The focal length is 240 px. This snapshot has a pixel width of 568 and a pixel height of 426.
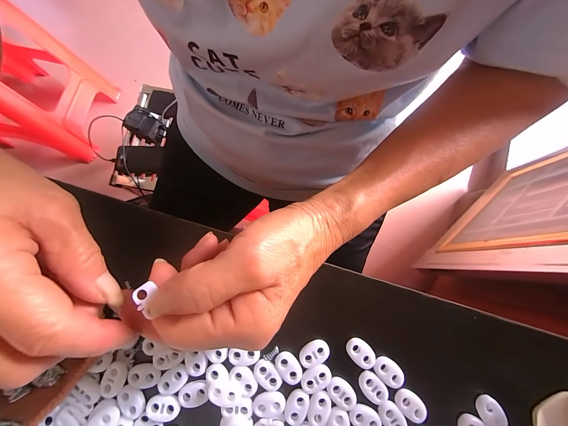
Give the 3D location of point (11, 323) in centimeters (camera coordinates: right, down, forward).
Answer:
(-10.7, 4.3, 9.5)

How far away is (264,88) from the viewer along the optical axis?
0.232 metres

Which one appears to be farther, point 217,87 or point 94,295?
point 217,87

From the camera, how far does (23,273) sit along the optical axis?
0.101 meters

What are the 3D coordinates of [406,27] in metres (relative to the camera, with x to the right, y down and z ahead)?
(0.072, -0.109, 0.143)

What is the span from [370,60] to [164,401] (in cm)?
27.7

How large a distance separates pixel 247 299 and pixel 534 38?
23.6 cm

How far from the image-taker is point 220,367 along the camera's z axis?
0.177 m

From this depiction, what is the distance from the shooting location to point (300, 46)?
162 mm

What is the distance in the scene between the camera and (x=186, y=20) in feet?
0.578

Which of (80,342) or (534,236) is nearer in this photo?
(80,342)

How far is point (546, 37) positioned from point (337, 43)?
0.422 feet

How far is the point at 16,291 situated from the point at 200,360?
0.388 ft

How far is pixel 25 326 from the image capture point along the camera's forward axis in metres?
0.096

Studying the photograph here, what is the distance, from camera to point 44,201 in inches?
4.71

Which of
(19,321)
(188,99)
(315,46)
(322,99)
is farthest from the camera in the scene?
(188,99)

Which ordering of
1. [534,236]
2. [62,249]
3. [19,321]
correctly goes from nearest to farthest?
[19,321]
[62,249]
[534,236]

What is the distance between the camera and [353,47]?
0.517 feet

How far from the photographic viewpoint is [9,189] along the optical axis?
4.51 inches

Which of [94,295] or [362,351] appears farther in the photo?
[362,351]

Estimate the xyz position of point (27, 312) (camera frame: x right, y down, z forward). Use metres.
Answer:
(-0.103, 0.040, 0.098)

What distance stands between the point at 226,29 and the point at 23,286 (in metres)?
0.188

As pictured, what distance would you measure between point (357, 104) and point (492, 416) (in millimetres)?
269
